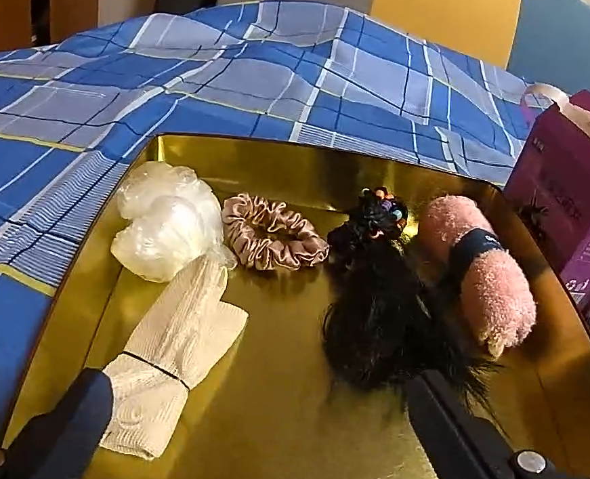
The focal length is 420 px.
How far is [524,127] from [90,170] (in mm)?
777

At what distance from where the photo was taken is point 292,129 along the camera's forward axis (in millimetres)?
434

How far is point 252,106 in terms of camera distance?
1.521 ft

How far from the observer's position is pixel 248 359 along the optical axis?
21.2 cm

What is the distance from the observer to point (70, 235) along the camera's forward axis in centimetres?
26.1

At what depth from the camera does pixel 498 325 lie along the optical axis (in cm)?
22.1

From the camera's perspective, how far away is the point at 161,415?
0.157 m

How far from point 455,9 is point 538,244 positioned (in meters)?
0.881

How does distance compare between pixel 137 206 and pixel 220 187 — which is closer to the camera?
pixel 137 206

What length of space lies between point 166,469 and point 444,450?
12.5 cm

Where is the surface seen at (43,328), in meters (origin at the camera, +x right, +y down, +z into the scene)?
(-0.100, 0.035, 0.143)

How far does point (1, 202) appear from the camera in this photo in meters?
0.271

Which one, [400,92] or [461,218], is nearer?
[461,218]

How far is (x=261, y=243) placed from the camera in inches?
9.85

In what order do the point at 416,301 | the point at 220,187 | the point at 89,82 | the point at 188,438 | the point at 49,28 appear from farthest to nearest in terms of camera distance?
the point at 49,28, the point at 89,82, the point at 220,187, the point at 416,301, the point at 188,438

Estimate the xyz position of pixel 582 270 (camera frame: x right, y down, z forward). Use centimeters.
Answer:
(20.8, 2.0, 24.7)

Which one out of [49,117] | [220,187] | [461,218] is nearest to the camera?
[461,218]

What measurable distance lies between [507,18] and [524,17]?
0.058m

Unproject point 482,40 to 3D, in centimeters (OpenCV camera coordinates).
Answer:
(48.9, -51.0, 90.4)

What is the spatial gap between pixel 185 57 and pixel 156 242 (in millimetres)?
482

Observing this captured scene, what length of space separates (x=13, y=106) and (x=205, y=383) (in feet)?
1.417

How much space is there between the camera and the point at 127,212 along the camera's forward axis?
0.229 metres

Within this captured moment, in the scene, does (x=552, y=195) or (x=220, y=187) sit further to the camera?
(x=220, y=187)
